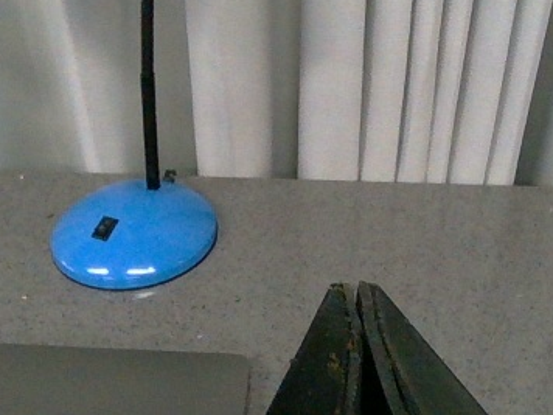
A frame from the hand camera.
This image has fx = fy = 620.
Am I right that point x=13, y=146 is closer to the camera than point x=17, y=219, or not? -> Nope.
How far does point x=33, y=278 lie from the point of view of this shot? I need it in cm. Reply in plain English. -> Depth: 49.3 centimetres.
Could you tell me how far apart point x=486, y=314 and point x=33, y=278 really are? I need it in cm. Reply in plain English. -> That's roughly 34.7 centimetres.
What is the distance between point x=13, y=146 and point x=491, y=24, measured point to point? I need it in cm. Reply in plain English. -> My estimate is 48.8 centimetres.
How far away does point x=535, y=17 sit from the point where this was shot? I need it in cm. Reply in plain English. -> Looks like 49.3 centimetres.
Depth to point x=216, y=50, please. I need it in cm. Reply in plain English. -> Roughly 53.5 centimetres.
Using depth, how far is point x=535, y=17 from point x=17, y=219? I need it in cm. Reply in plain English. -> 47.8 centimetres or so.
